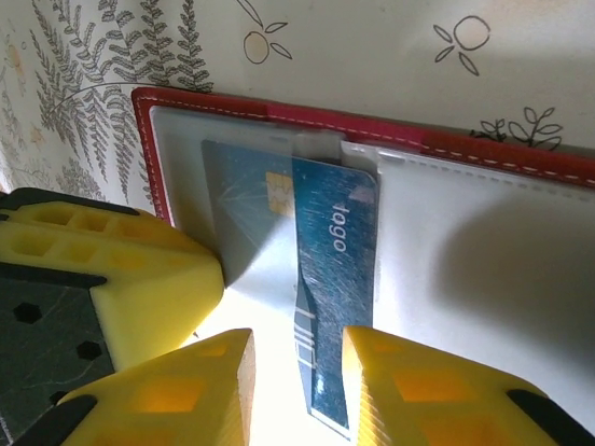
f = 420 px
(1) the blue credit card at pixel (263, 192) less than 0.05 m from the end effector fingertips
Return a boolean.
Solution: true
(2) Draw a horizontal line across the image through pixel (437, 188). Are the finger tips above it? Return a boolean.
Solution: false
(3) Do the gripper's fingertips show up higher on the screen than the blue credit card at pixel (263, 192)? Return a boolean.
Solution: false
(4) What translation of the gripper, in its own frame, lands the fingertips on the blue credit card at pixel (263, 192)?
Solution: left 0.009 m / up 0.024 m / forward 0.030 m
